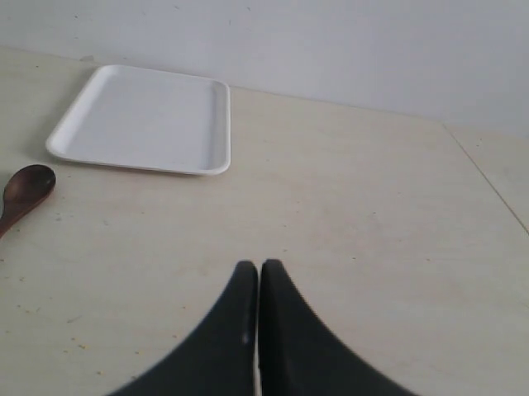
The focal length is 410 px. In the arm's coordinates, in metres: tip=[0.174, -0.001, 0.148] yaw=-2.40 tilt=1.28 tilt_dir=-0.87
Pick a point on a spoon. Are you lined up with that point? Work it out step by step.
Spoon: pixel (30, 186)
Where the gripper would land, going straight down: below the image
Error right in the image ≈ -0.187 m
Error up in the image ≈ 0.220 m
Image right, in the arm's axes = (cos(yaw), sin(yaw)) = (cos(-2.40), sin(-2.40)) = (-0.737, -0.675)
Image up, in the arm's axes = (-sin(yaw), cos(yaw)) = (0.675, -0.737)
Move = error right × image right + error up × image up = -0.187 × (-0.737, -0.675) + 0.220 × (0.675, -0.737) = (0.286, -0.036) m
New position = tip + move = (0.174, -0.001) + (0.286, -0.036) = (0.460, -0.037) m
Length of the move = √(0.286² + (-0.036)²) = 0.288 m
Lined up (within 0.02 m)? 0.288 ≥ 0.02, so no
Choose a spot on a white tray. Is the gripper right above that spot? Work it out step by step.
White tray: pixel (140, 119)
Where the gripper would land, going straight down: below the image
Error right in the image ≈ -0.128 m
Error up in the image ≈ 0.393 m
Image right, in the arm's axes = (cos(yaw), sin(yaw)) = (cos(-2.40), sin(-2.40)) = (-0.737, -0.675)
Image up, in the arm's axes = (-sin(yaw), cos(yaw)) = (0.675, -0.737)
Move = error right × image right + error up × image up = -0.128 × (-0.737, -0.675) + 0.393 × (0.675, -0.737) = (0.360, -0.203) m
New position = tip + move = (0.174, -0.001) + (0.360, -0.203) = (0.534, -0.204) m
Length of the move = √(0.360² + (-0.203)²) = 0.413 m
Lined up (within 0.02 m)? 0.413 ≥ 0.02, so no
